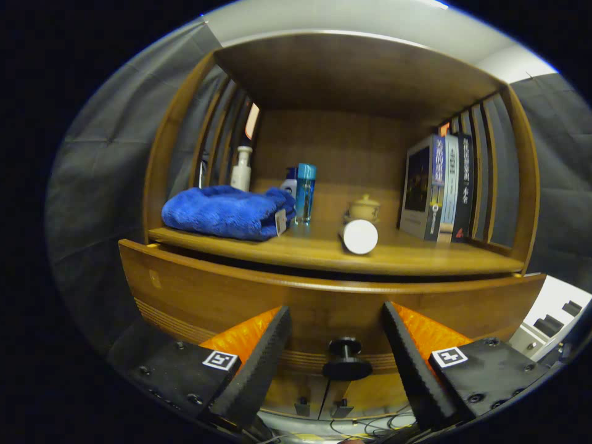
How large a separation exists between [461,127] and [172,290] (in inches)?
25.72

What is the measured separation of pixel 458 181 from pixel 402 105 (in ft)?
0.957

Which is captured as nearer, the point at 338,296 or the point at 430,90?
the point at 338,296

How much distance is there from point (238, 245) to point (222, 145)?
29.6 cm

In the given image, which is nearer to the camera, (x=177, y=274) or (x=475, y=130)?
(x=177, y=274)

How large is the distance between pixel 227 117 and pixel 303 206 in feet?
0.977

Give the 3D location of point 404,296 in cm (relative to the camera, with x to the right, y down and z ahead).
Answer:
(8.1, 6.6, 12.8)

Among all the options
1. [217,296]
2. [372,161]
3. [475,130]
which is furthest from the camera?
[372,161]

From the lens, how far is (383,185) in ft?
1.715

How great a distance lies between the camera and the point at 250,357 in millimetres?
74

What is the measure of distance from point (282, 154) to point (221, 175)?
0.710 feet

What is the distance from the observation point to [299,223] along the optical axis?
0.439 m

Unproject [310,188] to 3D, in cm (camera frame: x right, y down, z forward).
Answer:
(3.1, -8.6, 44.5)

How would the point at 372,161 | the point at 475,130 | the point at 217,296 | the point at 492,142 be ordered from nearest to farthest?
the point at 217,296 → the point at 492,142 → the point at 475,130 → the point at 372,161

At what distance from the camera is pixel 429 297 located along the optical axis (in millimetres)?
125

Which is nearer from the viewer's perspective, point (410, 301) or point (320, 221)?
point (410, 301)

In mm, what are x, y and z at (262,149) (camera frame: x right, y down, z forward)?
(-110, -249, 572)

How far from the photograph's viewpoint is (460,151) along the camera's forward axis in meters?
0.293

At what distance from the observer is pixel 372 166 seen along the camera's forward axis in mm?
523

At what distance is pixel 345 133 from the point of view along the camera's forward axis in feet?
1.728

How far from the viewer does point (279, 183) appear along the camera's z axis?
575mm

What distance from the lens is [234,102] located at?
0.378 meters

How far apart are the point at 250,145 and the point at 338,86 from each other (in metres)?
0.299
